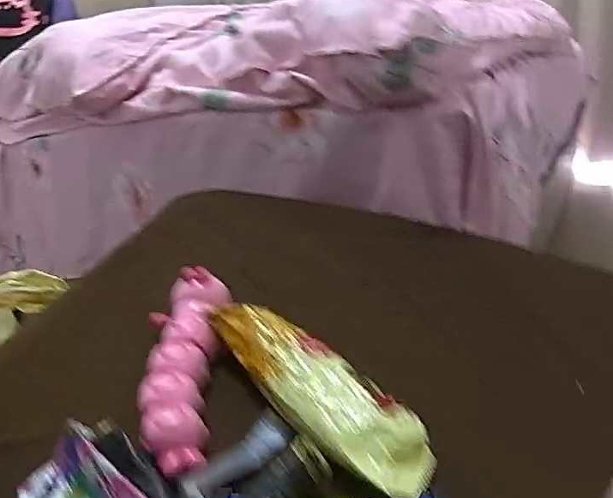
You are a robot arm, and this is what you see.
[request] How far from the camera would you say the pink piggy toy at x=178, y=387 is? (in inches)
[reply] 10.1 inches
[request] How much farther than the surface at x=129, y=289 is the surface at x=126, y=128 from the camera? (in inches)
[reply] 13.6 inches
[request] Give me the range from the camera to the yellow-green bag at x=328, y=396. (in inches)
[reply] 9.6 inches
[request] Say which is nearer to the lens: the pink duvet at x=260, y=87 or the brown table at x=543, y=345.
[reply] the brown table
